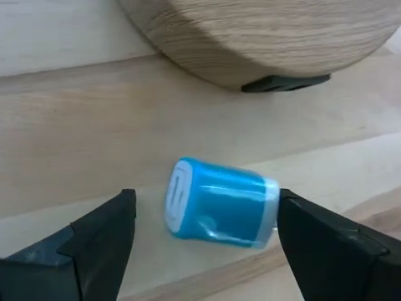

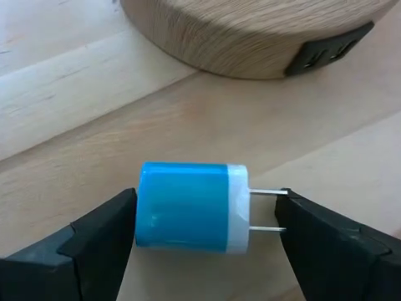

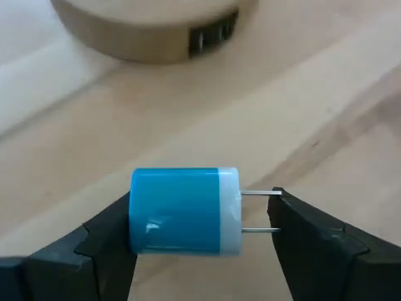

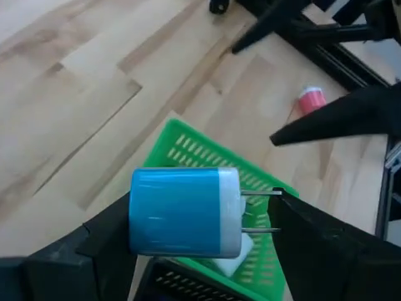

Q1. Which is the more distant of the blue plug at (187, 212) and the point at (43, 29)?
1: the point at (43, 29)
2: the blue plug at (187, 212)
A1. 1

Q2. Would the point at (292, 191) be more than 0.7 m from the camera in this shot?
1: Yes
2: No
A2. 2

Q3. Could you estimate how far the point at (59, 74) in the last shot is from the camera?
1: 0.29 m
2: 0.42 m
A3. 1

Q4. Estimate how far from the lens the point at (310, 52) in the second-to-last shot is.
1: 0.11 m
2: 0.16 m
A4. 2

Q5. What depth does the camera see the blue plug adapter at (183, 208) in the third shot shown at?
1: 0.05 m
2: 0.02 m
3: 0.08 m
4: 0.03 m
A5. 3

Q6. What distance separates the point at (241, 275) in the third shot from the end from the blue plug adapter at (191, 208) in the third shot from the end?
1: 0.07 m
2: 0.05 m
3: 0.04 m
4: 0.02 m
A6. 3

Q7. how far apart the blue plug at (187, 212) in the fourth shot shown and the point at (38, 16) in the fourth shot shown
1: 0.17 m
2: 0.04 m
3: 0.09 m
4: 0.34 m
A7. 4

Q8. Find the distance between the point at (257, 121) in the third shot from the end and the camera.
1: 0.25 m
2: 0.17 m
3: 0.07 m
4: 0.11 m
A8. 4

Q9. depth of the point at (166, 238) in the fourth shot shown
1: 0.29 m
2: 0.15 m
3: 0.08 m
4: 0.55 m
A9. 3

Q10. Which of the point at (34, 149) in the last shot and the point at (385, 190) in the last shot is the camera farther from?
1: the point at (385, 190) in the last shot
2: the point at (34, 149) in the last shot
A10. 1

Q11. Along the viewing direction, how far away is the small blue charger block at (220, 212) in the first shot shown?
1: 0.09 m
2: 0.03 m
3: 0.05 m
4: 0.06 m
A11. 1

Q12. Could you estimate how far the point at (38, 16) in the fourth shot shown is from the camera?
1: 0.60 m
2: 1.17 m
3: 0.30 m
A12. 3

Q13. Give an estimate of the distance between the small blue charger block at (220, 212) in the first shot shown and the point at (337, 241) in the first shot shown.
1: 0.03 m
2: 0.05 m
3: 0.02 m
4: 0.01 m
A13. 1

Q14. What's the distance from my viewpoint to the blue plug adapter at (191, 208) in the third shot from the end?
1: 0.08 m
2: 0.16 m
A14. 1

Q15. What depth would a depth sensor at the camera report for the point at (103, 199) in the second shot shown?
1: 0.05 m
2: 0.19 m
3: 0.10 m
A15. 3

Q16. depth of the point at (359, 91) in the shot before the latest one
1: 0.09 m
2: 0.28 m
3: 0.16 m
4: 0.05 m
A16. 3

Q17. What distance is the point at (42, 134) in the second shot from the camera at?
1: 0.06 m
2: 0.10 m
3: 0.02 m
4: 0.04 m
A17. 2

